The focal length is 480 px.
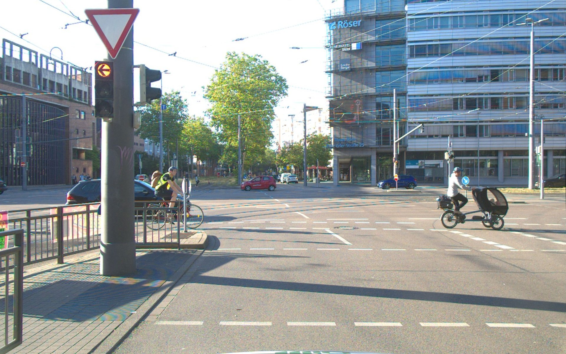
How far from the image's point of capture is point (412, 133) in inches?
2381

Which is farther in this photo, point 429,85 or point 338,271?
point 429,85

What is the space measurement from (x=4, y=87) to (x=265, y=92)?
3679 centimetres

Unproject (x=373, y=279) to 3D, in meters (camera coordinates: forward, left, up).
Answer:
(7.22, -1.29, -1.53)

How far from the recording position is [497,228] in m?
14.2

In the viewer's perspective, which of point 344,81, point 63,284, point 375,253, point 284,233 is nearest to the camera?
point 63,284

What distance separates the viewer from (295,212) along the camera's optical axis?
65.5 feet

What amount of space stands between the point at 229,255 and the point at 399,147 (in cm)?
5547

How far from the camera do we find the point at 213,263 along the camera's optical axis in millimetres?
8517

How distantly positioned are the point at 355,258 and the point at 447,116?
180ft

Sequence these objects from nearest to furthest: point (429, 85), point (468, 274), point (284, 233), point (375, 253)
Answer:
point (468, 274), point (375, 253), point (284, 233), point (429, 85)

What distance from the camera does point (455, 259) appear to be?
29.4ft

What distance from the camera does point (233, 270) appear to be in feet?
25.7

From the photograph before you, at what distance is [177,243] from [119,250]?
2.58 meters

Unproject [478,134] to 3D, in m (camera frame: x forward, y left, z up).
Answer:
(59.20, -23.70, 4.76)

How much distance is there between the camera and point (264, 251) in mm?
9714

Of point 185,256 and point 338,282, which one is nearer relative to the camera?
point 338,282

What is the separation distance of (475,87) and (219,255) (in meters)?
57.1

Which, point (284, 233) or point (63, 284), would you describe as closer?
point (63, 284)

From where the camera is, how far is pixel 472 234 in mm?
12906

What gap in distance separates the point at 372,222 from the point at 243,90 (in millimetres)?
51980

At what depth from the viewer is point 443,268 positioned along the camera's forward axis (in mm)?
8085

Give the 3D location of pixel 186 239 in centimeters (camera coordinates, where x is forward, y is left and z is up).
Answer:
(1050, 222, -138)
